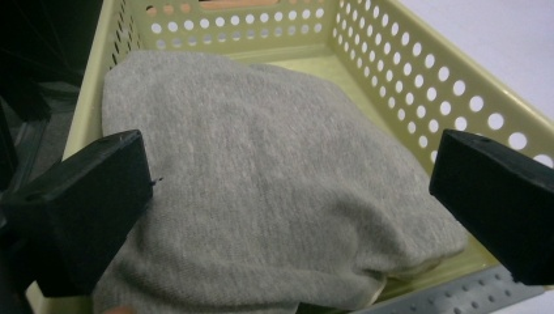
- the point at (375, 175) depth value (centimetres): 15
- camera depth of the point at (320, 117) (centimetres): 15
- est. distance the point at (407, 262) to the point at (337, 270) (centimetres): 4
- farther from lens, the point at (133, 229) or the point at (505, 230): point at (133, 229)
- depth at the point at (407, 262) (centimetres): 13
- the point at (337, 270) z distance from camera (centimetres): 11
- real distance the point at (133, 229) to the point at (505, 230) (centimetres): 10
